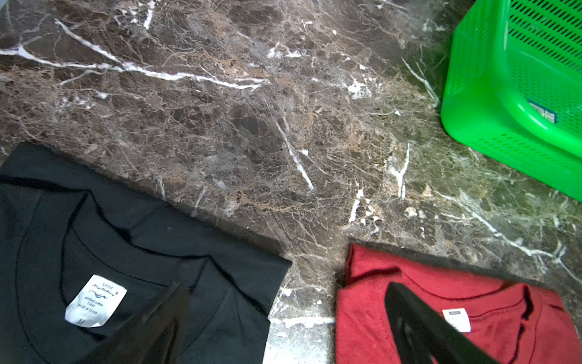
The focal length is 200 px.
Prompt: Estimate the sideways and vertical offset of the sticker seen at (x=95, y=302) from the gripper's line of sight. I need it in centimetres.
Response: Before approaching the sticker seen at (x=95, y=302), the arm must first move 15.2 cm left and 6.9 cm down.

Prompt: Is the tool tip left of the green basket seen at (x=512, y=111)? Answer yes or no.
Response: yes

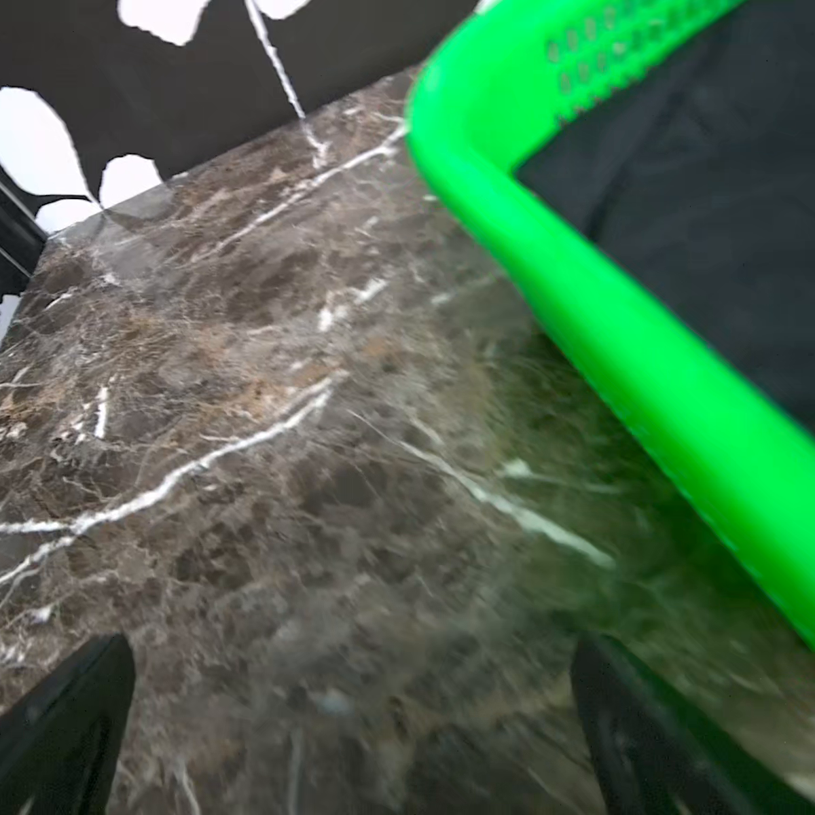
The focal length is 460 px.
Prompt: Estimate the sideways and vertical offset of the basket seen at (x=489, y=86) from the gripper's line of sight. I need it in centimetres.
Response: Before approaching the basket seen at (x=489, y=86), the arm must first move 4.8 cm right and 10.6 cm up.

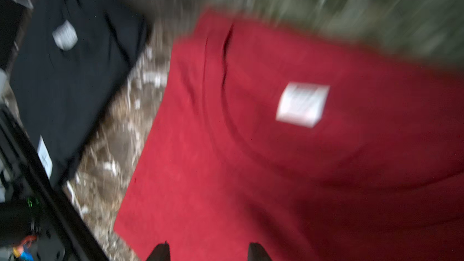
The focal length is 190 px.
Prompt: Estimate the sideways and vertical offset of the label sticker seen at (x=303, y=99) from the gripper's line of sight. I need it in centimetres.
Response: Before approaching the label sticker seen at (x=303, y=99), the arm must first move 6.6 cm right and 5.6 cm up.

